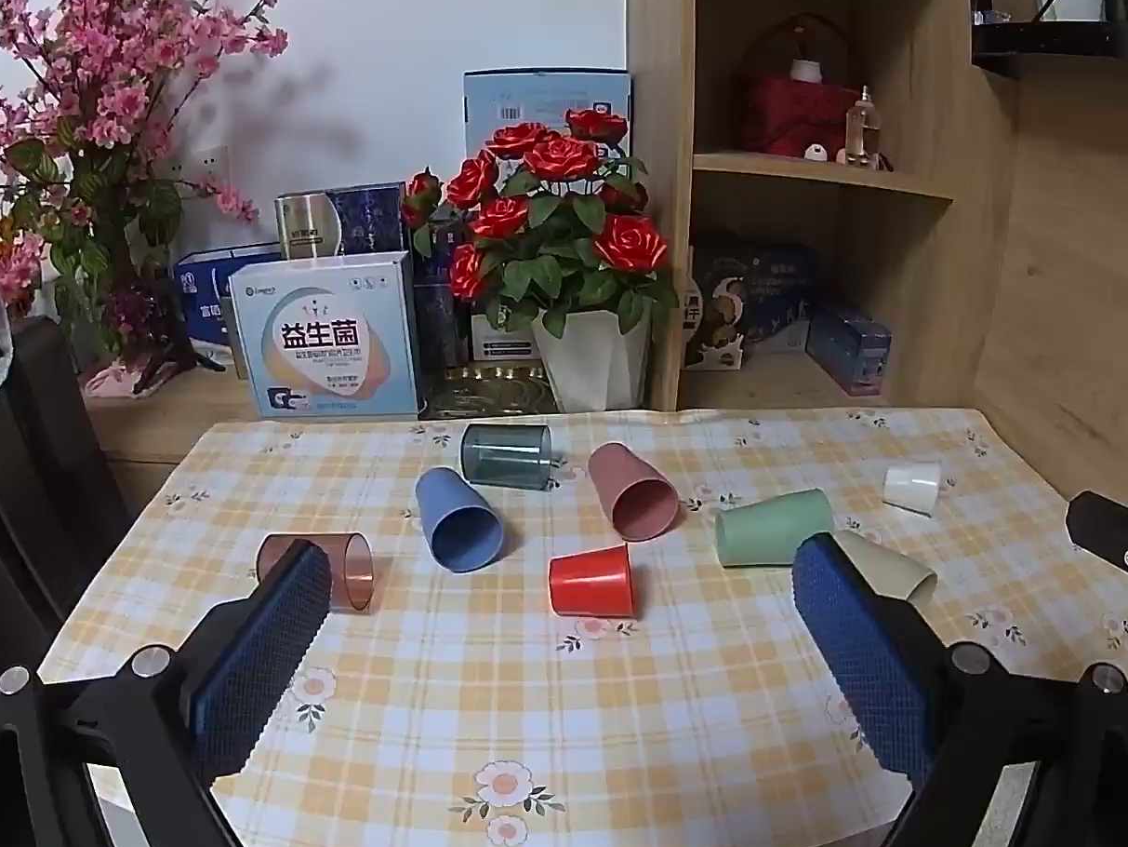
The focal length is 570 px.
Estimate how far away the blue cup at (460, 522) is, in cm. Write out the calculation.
Real size: about 10.8 cm
Endpoints: (443, 467), (476, 569)
Apparent size = sqrt((476 - 443)^2 + (569 - 467)^2) = 107 px
Distance from the camera = focal length * real size / apparent size = 570 * 10.8 / 107 = 57.5 cm
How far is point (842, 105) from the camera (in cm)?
76.9
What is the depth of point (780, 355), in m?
1.043
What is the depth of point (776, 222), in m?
1.010
